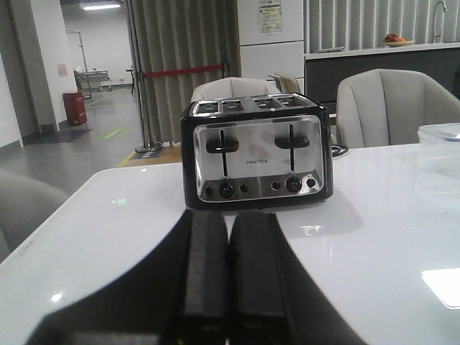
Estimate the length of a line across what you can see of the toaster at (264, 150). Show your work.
Real size ≈ 25.0 cm
Endpoints: (182, 157), (330, 146)
Size in pixels = √((330 - 182)² + (157 - 146)²) = 148 px
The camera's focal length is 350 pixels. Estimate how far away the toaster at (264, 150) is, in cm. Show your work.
Distance from the camera = focal length × real size / size in pixels = 350 × 25.0 / 148 = 59.1 cm
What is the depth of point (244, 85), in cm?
158.4
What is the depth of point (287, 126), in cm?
58.3
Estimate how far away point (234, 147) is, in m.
0.577
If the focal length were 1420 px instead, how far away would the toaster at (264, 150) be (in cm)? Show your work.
Distance from the camera = focal length × real size / size in pixels = 1420 × 25.0 / 148 = 239.9 cm
